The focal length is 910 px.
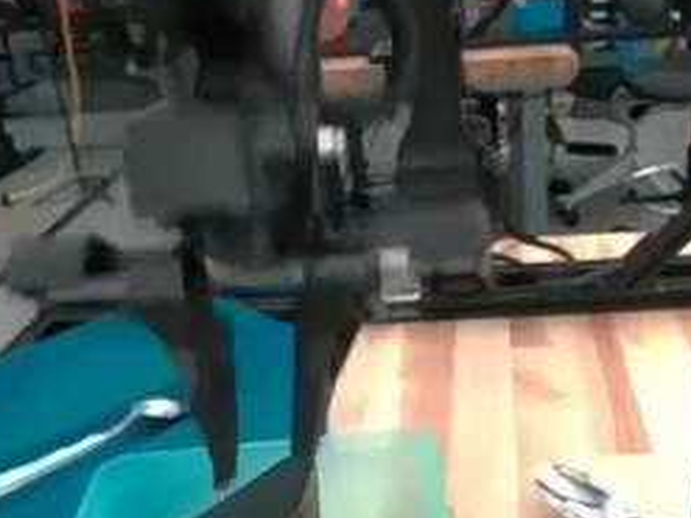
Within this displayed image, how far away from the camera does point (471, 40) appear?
2042 mm

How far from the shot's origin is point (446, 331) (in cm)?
75.0

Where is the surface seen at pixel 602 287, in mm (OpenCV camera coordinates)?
(218, 24, 752)

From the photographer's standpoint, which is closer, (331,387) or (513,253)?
(331,387)

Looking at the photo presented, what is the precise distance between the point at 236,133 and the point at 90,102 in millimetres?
4996

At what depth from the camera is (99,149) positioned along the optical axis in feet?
15.47

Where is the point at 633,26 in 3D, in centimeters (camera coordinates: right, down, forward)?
(75.1, -59.9, 235.3)

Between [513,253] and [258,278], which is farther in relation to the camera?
[513,253]

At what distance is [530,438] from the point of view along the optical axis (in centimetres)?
58.7

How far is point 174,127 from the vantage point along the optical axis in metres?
0.30

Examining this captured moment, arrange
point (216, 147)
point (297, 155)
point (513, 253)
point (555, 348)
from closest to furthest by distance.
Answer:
point (216, 147) < point (297, 155) < point (555, 348) < point (513, 253)

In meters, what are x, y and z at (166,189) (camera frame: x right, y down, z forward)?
(-0.056, -0.022, 0.299)

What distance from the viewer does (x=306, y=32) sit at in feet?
1.15

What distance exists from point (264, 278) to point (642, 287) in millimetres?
485

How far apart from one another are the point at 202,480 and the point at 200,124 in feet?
0.90

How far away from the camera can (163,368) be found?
2.342 feet

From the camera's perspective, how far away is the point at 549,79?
6.321 feet

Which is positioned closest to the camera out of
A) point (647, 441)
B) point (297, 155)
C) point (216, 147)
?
point (216, 147)

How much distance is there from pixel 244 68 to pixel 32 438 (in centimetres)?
42.1

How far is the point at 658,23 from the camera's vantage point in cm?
221.1

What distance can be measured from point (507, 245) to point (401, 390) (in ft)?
0.88

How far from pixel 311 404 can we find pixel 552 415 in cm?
31.4
